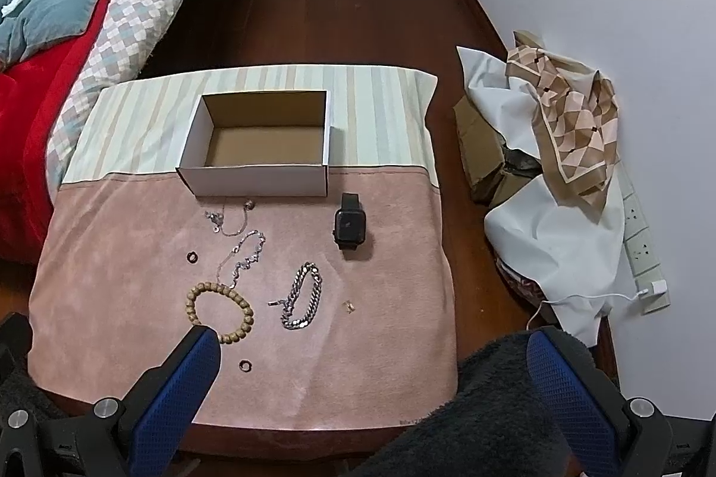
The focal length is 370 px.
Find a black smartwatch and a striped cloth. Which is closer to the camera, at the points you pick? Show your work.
Black smartwatch: at (351, 218), depth ≈ 39.0 cm
Striped cloth: at (137, 126), depth ≈ 47.4 cm
Comparison: 39.0 < 47.4
Answer: black smartwatch
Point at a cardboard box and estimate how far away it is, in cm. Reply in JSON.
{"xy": [252, 142], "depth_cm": 47.2}
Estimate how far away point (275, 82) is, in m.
0.53
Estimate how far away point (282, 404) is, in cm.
34.1
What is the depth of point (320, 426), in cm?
33.5
